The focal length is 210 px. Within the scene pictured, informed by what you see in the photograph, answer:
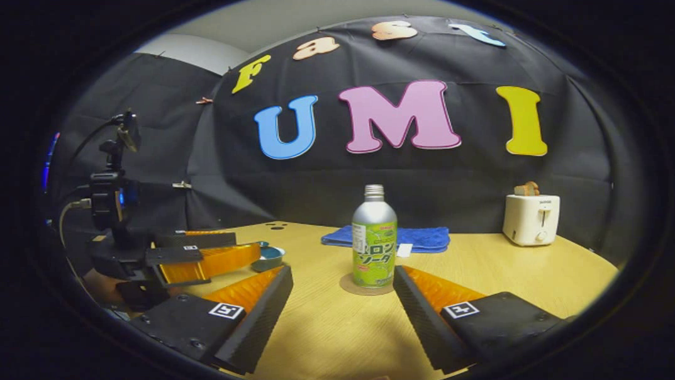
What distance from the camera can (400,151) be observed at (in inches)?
22.36

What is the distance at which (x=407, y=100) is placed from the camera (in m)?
0.53

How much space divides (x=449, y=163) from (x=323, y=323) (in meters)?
0.52

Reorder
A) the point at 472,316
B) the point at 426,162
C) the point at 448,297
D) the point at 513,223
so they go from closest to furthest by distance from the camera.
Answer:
the point at 472,316, the point at 448,297, the point at 513,223, the point at 426,162

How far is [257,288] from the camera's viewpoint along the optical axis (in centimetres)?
10.6

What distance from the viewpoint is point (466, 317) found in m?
0.06

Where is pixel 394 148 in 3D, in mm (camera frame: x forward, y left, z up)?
(575, -162, 138)

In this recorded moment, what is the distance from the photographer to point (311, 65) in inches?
25.80

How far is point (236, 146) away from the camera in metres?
0.82

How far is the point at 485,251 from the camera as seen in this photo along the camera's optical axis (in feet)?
1.12

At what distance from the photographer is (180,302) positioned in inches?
2.52

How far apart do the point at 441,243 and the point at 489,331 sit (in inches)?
16.04

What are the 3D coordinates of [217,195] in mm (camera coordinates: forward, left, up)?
(819, 538, -16)

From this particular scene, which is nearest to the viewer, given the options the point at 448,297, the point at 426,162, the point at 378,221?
the point at 448,297

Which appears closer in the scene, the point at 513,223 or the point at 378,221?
the point at 378,221

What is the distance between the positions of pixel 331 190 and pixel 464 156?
43.4 centimetres

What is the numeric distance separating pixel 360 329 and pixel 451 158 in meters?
0.52

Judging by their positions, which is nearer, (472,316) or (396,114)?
(472,316)

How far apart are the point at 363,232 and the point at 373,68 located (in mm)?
591

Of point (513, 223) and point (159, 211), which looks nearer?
point (513, 223)

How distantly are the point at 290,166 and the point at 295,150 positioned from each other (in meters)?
0.07

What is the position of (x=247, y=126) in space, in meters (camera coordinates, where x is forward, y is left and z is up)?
(0.815, 0.390, 0.328)

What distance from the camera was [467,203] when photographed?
0.50m
